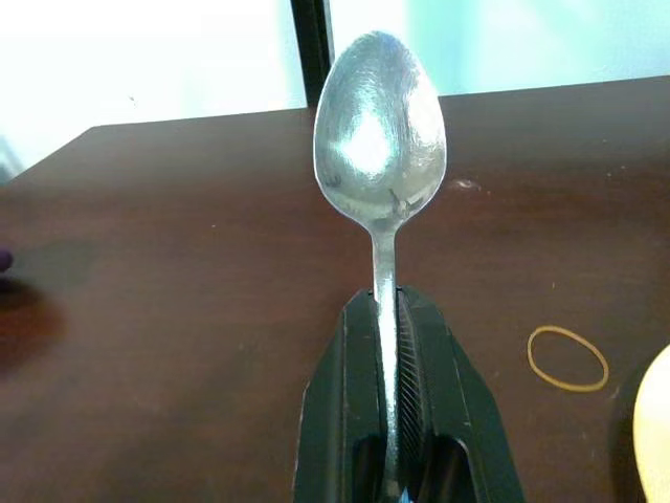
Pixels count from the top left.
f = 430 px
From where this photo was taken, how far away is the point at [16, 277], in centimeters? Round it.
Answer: 33 centimeters.
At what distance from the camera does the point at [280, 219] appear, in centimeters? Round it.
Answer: 35 centimeters.
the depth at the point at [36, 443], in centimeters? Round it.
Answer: 21 centimeters.
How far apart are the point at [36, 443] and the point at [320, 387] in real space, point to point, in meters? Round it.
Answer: 0.21 meters.
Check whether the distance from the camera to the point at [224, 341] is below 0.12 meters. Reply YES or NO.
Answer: NO.
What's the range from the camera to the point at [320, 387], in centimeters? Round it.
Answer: 7 centimeters.
